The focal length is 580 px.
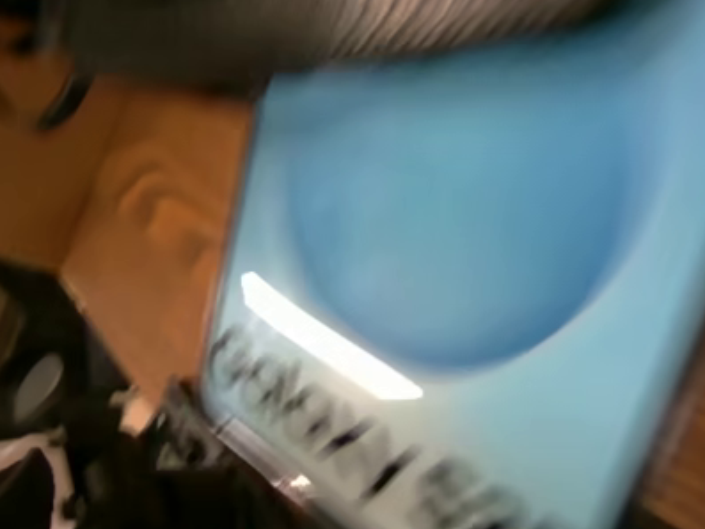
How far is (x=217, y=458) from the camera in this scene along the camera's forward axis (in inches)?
17.23

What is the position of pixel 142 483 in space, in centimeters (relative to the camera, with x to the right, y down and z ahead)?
(-13.3, 13.9, 35.1)

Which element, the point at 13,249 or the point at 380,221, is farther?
the point at 13,249

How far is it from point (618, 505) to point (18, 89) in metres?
0.819

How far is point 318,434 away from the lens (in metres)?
0.085

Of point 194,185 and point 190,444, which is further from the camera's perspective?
point 194,185

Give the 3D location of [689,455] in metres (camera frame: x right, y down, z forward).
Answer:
(0.151, 0.086, 0.271)

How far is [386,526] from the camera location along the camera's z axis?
7.8 cm

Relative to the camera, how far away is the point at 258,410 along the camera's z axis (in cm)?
9.2

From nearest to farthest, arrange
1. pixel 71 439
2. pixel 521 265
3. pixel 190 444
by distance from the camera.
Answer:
pixel 521 265 < pixel 71 439 < pixel 190 444

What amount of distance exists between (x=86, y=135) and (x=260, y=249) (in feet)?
2.573

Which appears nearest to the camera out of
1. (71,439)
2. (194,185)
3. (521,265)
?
(521,265)

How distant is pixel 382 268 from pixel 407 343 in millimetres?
10

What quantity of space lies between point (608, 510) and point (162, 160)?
0.669m

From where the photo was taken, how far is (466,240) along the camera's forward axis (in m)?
0.071

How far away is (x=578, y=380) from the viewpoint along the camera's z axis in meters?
0.063

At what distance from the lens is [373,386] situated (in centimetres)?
7.9

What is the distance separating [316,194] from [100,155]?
2.627 ft

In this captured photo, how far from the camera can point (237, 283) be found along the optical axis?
0.311 ft

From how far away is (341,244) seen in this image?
0.270 ft

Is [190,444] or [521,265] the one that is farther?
[190,444]

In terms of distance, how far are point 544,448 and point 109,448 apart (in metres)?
0.344

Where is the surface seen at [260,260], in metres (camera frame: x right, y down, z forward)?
(-0.015, -0.001, 0.092)
